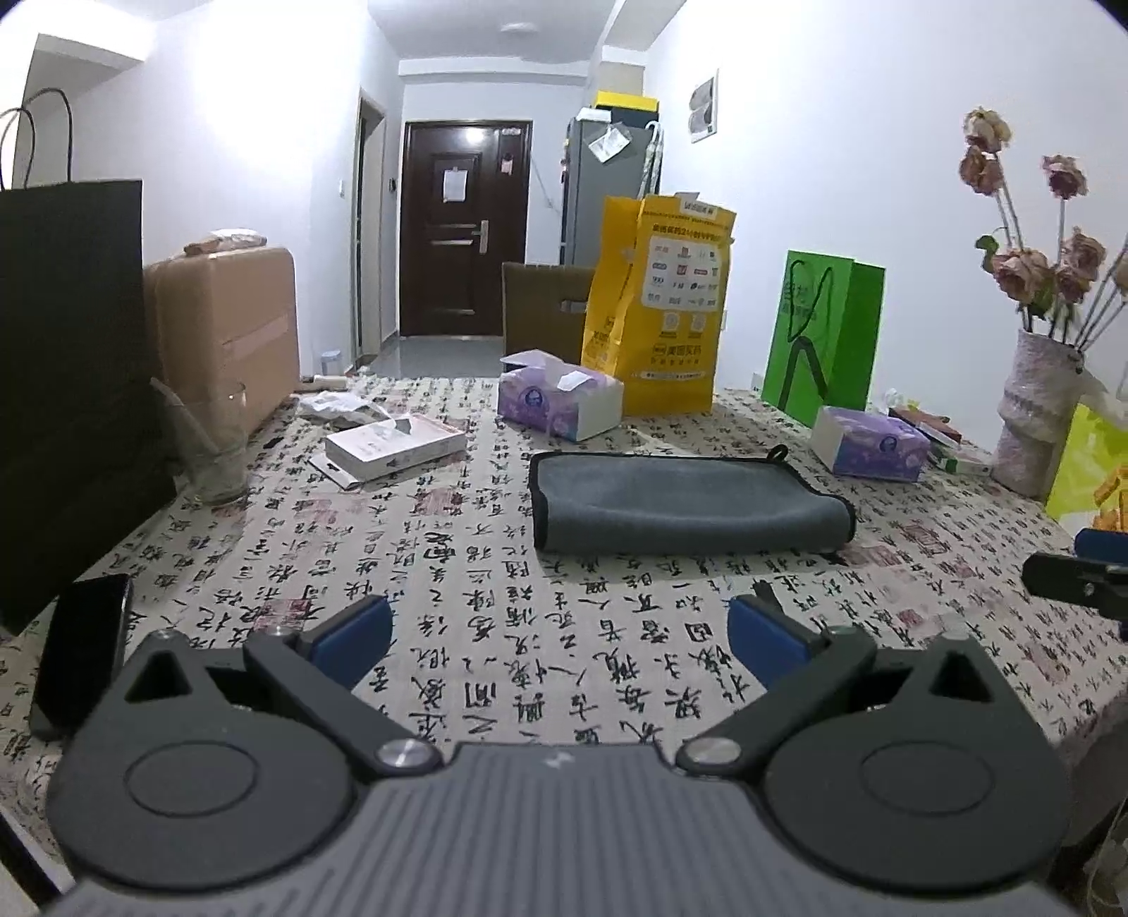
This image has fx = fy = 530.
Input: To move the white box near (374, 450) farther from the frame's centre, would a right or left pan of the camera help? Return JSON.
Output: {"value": "right"}
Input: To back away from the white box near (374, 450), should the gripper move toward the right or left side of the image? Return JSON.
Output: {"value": "right"}
